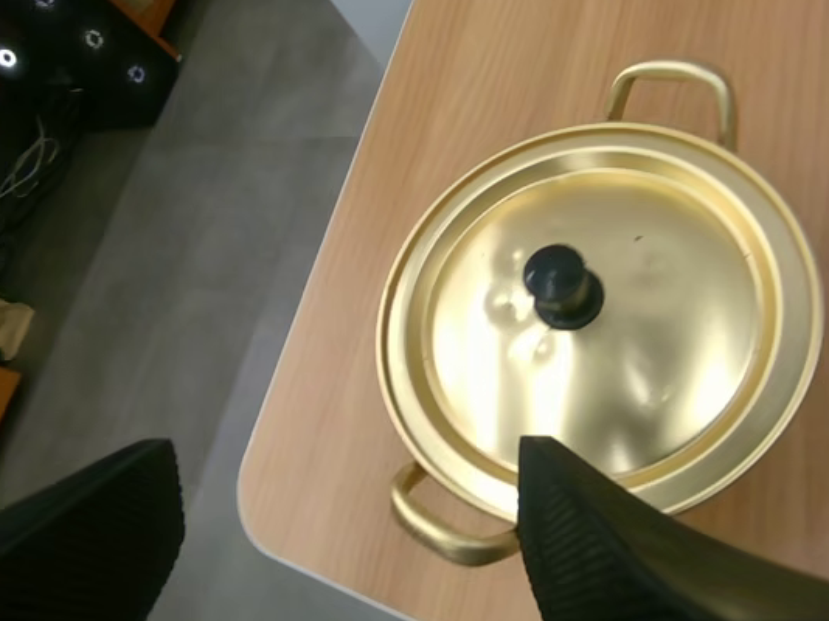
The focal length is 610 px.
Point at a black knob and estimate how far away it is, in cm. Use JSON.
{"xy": [565, 291], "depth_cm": 21.5}
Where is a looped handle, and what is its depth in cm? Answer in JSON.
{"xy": [655, 69], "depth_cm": 24.6}
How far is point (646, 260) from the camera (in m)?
0.234
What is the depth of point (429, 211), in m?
0.284
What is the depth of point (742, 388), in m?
0.203
